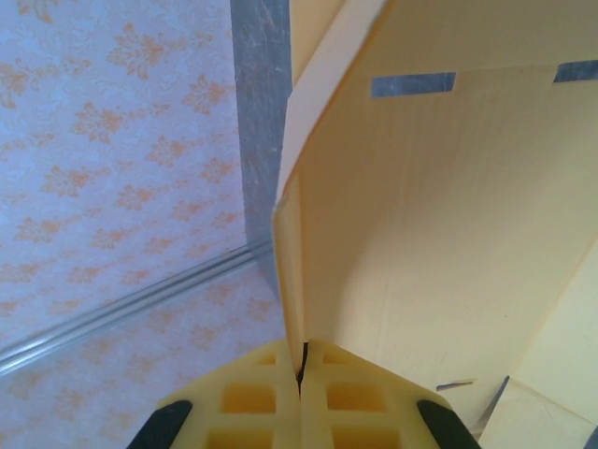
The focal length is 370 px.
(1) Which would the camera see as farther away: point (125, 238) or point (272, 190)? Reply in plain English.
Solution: Probably point (125, 238).
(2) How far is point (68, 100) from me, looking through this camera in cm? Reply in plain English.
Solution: 36.3 centimetres, roughly.
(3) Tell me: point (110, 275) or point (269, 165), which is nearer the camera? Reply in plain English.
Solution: Point (269, 165) is nearer the lens.
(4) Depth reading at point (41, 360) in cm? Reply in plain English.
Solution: I'd estimate 66.4 centimetres.
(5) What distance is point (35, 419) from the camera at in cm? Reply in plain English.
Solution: Roughly 61.6 centimetres from the viewpoint.
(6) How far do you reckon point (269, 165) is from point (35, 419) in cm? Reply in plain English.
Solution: About 60.4 centimetres, straight-line.
